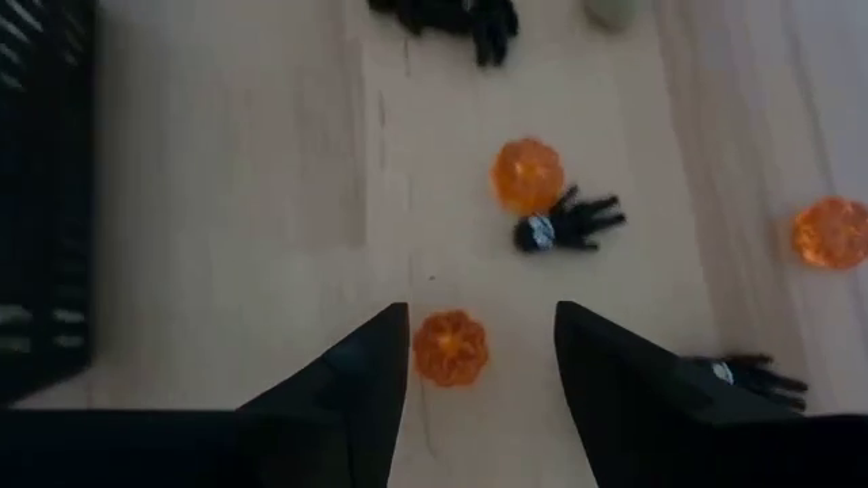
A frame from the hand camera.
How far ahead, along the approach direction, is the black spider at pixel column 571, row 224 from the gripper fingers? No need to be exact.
3 centimetres
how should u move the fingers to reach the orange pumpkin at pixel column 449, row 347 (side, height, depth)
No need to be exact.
1 centimetre to the left, then 2 centimetres down, then 2 centimetres forward
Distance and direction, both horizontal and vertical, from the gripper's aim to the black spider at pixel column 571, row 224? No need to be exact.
3 centimetres to the right, then 1 centimetre up
